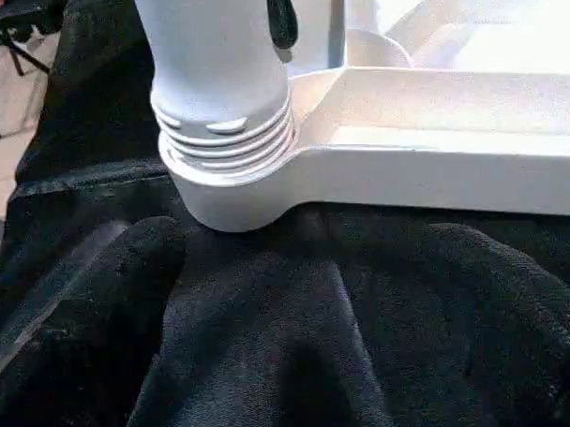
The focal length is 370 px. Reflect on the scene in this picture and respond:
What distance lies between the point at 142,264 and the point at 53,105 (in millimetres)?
197

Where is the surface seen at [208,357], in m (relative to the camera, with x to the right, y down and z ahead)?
(-0.027, 0.052, 0.132)

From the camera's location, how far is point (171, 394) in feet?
0.415

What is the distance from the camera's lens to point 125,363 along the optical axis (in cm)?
7.2

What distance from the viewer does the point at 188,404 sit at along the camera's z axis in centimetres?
12.4

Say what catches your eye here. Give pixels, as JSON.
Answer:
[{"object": "socket", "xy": [233, 188]}]

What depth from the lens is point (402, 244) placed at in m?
0.152

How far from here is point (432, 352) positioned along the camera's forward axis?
0.418 ft

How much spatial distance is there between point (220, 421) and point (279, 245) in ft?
0.226

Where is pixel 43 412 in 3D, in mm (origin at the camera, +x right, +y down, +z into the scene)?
(-39, 32, 58)

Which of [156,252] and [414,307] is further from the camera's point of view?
[414,307]

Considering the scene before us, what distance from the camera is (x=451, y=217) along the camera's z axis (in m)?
0.157

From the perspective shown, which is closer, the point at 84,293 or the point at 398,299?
the point at 84,293

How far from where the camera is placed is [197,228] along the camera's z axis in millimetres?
166

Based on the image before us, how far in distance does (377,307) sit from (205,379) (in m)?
0.067

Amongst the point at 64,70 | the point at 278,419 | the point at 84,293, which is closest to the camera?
the point at 84,293

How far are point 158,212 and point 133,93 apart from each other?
96 millimetres

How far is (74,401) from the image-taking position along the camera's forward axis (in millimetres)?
63
